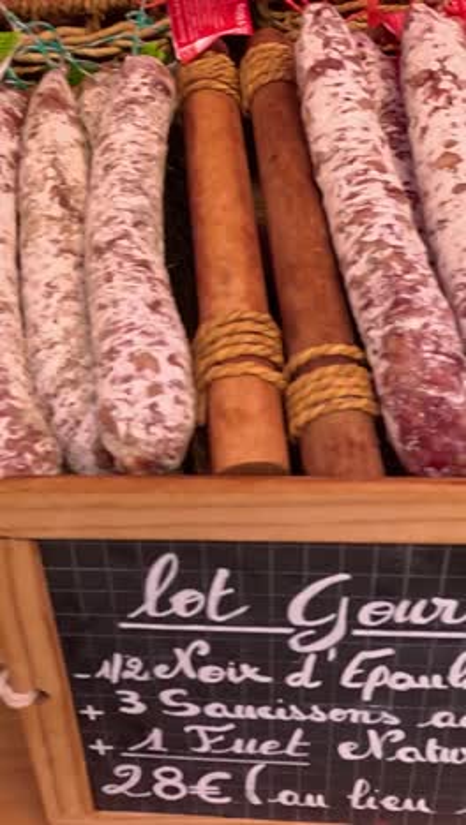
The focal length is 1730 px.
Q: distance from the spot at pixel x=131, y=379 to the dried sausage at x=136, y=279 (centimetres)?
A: 5.8 cm.
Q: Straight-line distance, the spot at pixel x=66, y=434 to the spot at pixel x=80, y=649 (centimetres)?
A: 8.7 cm.
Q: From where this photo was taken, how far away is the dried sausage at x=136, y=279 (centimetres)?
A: 71.4 cm.
